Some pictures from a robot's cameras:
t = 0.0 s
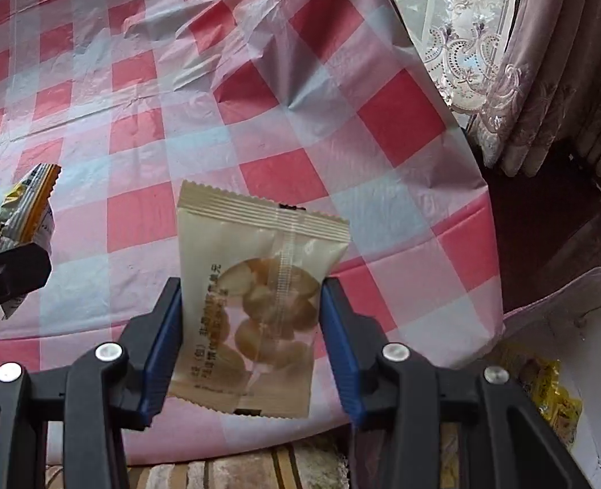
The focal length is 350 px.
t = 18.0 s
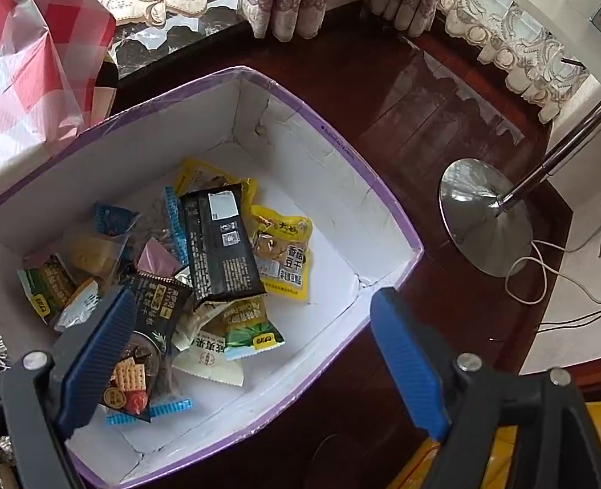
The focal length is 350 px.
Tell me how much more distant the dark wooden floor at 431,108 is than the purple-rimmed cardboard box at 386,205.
1.014 meters.
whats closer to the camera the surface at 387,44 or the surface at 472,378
The surface at 472,378.
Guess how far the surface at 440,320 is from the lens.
0.883 meters.
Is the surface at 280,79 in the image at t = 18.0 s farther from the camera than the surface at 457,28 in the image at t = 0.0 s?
Yep.
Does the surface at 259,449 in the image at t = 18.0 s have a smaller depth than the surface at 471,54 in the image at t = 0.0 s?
Yep.
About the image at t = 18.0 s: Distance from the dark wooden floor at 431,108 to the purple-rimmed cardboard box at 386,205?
1.232 meters.
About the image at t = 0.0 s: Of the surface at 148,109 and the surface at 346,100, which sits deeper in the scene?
The surface at 148,109.
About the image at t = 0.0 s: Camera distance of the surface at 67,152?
0.279 meters.
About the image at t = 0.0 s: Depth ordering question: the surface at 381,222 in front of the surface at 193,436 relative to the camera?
Nope.
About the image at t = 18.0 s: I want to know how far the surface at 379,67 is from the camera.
1.315 meters.
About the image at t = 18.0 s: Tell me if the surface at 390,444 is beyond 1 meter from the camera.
Nope.
